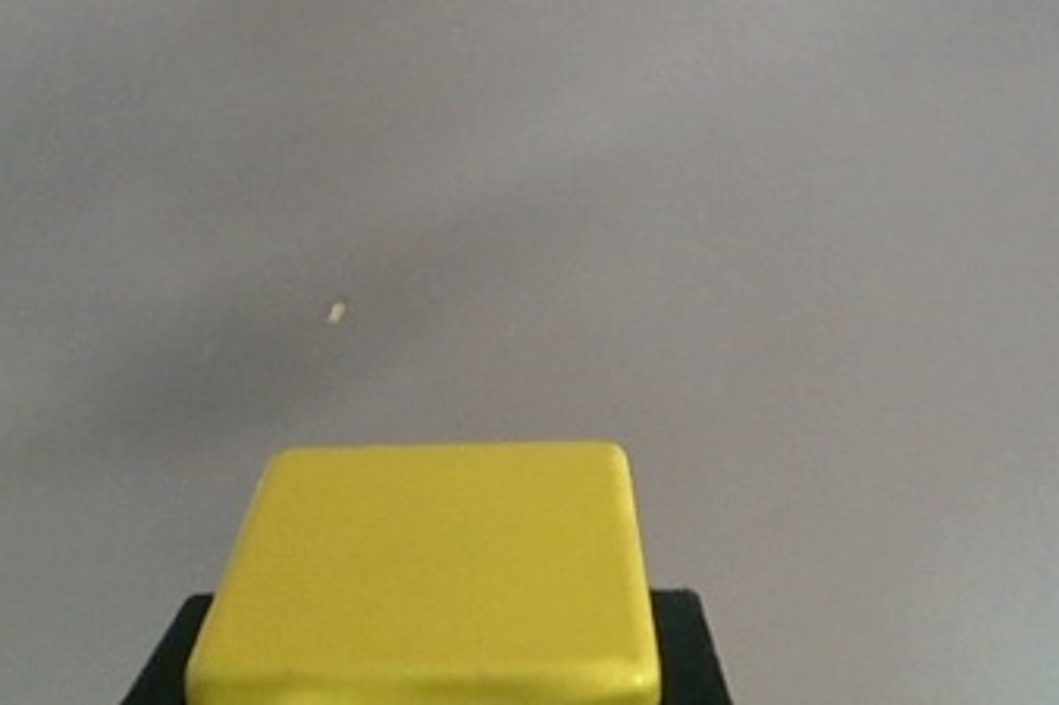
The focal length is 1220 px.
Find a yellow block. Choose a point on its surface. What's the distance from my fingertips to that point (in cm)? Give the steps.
Where the fingertips would meet: at (441, 650), depth: about 16.4 cm
Yellow block: at (427, 665), depth: about 12.3 cm
Forward = object depth - fingertip depth = 12.3 - 16.4 = -4.1 cm
Right of the fingertips: about 0.1 cm
Down from the fingertips: about -1.3 cm
Straight-line distance = sqrt(forward^2 + right^2 + down^2) = sqrt((-4.1)^2 + 0.1^2 + (-1.3)^2) = 4.3 cm
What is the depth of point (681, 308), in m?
0.391
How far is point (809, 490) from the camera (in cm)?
42.2
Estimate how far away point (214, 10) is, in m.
0.347
